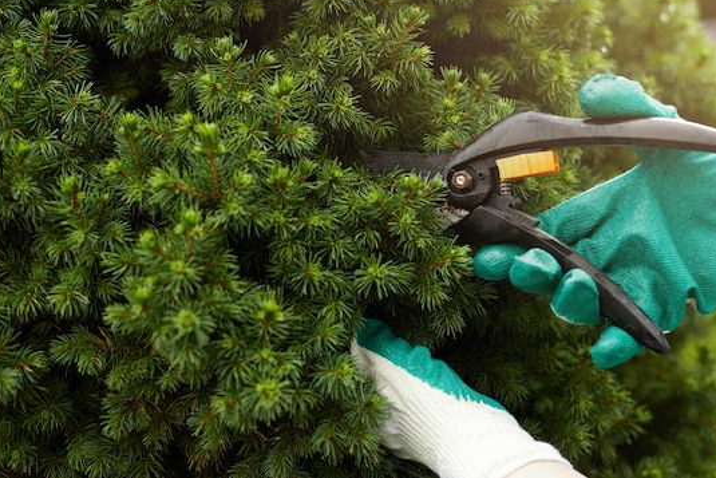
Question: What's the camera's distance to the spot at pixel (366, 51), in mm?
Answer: Approx. 659mm.

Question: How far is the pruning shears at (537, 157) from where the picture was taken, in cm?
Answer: Approx. 63.1cm.

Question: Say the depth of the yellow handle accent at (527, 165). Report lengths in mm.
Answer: Approx. 632mm.

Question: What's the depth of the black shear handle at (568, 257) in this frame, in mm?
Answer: Approx. 628mm.

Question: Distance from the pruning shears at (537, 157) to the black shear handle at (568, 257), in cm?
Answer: Approx. 5.5cm.

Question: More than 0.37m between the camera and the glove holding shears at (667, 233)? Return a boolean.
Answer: True

